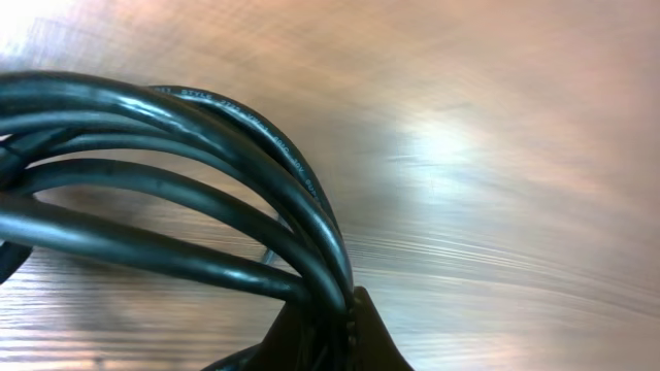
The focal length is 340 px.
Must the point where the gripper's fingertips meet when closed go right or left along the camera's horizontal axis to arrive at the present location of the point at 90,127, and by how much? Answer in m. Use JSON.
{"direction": "left", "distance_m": 0.055}

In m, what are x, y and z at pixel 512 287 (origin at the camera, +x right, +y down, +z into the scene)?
(0.146, 0.081, 0.266)

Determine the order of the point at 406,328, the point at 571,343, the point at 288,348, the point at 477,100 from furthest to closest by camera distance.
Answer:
the point at 571,343, the point at 406,328, the point at 477,100, the point at 288,348

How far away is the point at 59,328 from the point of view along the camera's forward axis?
13.8 centimetres

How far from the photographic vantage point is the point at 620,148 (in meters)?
0.28

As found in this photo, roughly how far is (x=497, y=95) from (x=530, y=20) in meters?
0.05

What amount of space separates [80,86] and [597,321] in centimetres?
46.9

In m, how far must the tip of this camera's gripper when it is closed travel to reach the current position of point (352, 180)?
0.09

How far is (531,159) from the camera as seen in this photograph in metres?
0.23

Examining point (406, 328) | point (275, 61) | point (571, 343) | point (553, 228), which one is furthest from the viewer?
point (571, 343)

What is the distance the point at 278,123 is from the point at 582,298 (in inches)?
13.64

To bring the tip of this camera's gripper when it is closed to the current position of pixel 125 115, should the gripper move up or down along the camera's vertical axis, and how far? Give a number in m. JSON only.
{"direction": "up", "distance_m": 0.049}

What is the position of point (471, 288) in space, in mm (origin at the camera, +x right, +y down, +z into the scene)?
(104, 75, 245)

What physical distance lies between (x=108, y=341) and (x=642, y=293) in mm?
514

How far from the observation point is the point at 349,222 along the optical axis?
183 mm

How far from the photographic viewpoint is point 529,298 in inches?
11.12

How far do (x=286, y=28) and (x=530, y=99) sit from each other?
165mm

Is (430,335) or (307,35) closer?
(307,35)

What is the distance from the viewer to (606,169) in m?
0.28

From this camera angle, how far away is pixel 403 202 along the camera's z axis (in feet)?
0.64

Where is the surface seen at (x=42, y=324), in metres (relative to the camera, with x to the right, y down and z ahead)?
(-0.118, 0.056, 0.135)

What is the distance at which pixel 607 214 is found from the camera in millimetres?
297

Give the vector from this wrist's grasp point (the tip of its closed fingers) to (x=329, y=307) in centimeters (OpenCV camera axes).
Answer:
(0.1, -0.3, -1.1)

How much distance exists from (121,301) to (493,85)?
0.739 feet

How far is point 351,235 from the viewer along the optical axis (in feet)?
0.61

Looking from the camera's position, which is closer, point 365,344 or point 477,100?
point 365,344

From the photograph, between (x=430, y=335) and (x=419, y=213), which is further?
(x=430, y=335)
